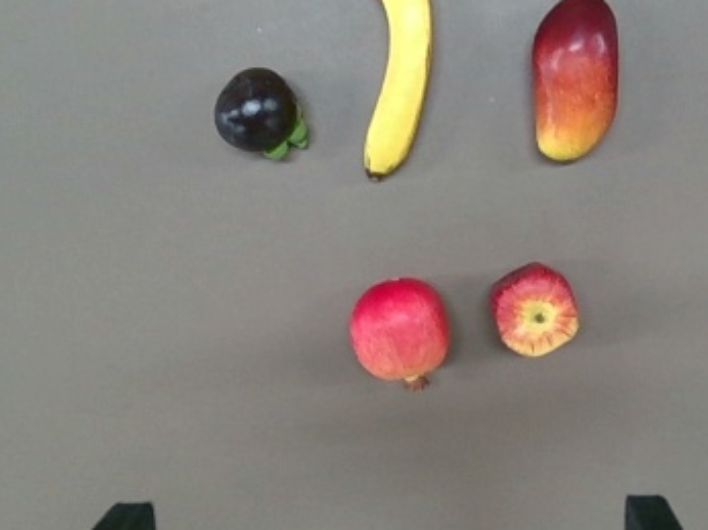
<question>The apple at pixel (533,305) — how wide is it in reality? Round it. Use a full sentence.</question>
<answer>A gripper closing on the apple at pixel (533,305) needs an opening of about 6 cm.</answer>
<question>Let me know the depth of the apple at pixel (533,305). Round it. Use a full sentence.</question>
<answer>The z-distance from the camera to the apple at pixel (533,305) is 58 cm.</answer>
